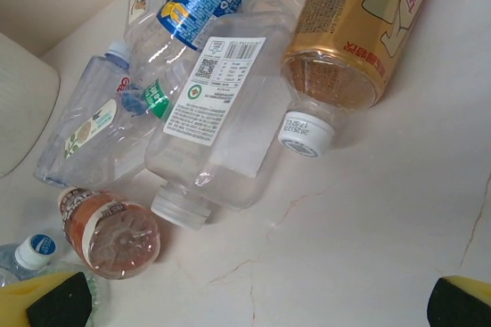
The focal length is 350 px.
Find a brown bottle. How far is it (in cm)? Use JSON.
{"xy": [345, 33], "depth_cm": 18.7}
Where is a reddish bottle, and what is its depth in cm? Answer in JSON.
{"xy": [109, 231], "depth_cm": 24.7}
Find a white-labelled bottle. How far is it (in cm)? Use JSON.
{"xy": [220, 122], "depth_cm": 22.9}
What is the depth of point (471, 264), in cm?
16.5
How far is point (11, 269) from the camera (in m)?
0.332
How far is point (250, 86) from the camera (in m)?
0.231
